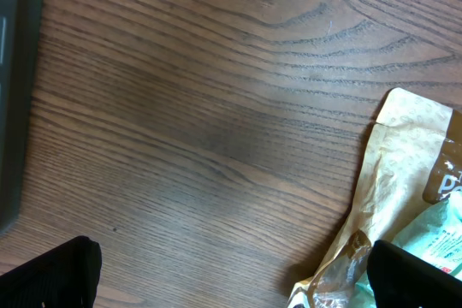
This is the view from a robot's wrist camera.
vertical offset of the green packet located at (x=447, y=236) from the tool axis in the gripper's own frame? down 4.0 centimetres
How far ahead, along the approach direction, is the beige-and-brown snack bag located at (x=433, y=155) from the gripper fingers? 10.1 centimetres
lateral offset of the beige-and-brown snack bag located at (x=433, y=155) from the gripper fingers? right 14.1 centimetres
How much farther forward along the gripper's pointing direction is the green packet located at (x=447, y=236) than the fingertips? 5.1 centimetres
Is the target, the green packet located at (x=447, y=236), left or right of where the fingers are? right
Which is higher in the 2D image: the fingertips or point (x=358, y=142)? point (x=358, y=142)
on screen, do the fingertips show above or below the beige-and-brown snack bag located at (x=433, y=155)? below
